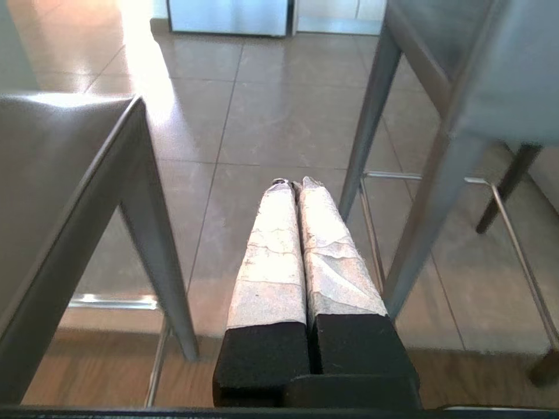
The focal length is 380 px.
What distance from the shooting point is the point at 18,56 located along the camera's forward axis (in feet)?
3.086

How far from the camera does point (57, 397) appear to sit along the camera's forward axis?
66.7 cm

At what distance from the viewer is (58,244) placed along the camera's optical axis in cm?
22.2

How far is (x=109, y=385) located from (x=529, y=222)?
113.9cm

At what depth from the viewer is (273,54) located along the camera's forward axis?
72.59 inches

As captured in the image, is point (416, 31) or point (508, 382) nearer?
point (416, 31)

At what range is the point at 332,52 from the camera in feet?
6.242

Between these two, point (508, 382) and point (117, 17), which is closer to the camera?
point (508, 382)

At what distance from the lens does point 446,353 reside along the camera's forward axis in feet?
2.591

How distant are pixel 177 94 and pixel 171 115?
0.167m

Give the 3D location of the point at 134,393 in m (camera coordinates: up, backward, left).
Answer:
(-0.344, -0.684, 0.271)

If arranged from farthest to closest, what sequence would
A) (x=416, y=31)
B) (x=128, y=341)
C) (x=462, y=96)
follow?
(x=128, y=341), (x=416, y=31), (x=462, y=96)

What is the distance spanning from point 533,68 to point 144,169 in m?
0.368

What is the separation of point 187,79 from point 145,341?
3.934ft

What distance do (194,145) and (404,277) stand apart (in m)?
0.904

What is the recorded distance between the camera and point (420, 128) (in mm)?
1426

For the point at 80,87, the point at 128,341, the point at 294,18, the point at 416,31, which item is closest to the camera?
the point at 416,31

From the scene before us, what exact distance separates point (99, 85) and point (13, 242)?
154.5 centimetres

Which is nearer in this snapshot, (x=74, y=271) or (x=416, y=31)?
(x=74, y=271)

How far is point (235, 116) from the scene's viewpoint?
1.417 m

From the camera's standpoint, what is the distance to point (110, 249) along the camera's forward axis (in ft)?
3.001

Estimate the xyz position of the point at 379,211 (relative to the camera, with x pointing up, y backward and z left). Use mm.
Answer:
(-6, -1093, -285)

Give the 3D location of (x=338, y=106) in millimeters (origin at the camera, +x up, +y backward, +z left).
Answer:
(407, -1518, -230)
